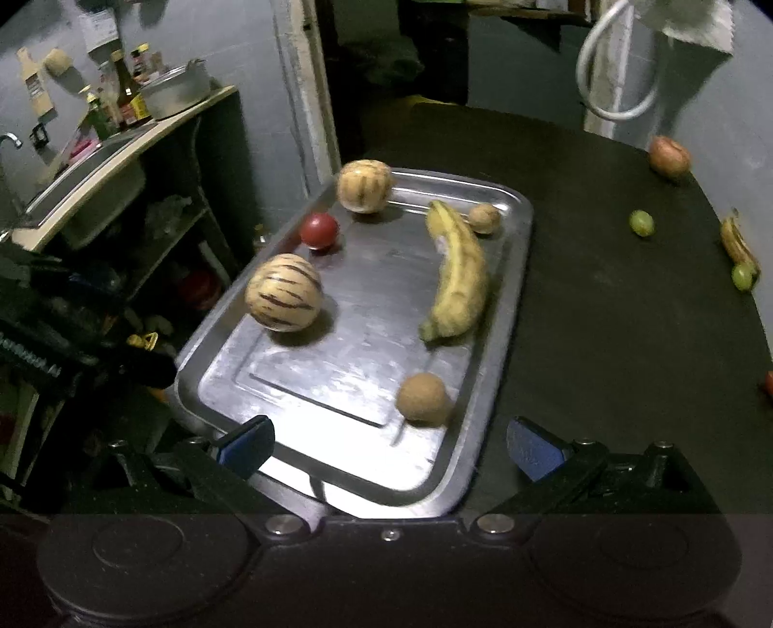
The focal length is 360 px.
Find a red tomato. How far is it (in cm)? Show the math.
Position in the image: (319, 231)
Opposite edges: (309, 248), (332, 216)
Apparent size = √((332 - 309)² + (248 - 216)²) = 39 px
True size ≈ 3.3 cm
Distance from the camera = focal length × true size / apparent size = 360 × 3.3 / 39 = 30.5 cm
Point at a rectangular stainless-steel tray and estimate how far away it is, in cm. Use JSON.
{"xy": [502, 309], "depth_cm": 23.3}
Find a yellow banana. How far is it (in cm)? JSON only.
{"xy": [459, 276], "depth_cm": 22.9}
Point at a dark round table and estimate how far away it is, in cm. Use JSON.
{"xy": [604, 338], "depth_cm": 23.1}
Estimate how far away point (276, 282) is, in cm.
21.7
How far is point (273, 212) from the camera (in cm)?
117.5
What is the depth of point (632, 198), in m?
0.336
